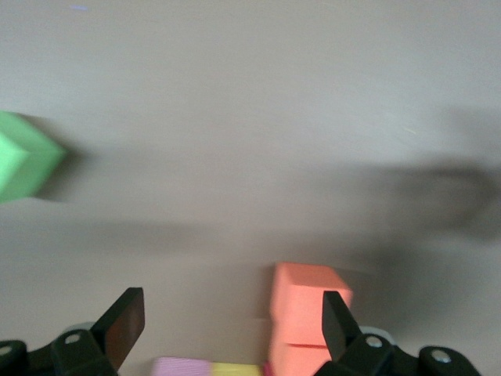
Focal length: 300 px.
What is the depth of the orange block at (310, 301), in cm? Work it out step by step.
Physical size ~ 8.1 cm
Opposite edges: (307, 345), (314, 265)
Size in pixels = sqrt((314 - 307)**2 + (345 - 265)**2) = 80 px
Depth = focal length * physical size / size in pixels = 300 * 8.1 / 80 = 30.4 cm
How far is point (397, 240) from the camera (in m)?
0.353
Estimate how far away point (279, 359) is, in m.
0.327
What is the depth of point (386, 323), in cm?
36.9
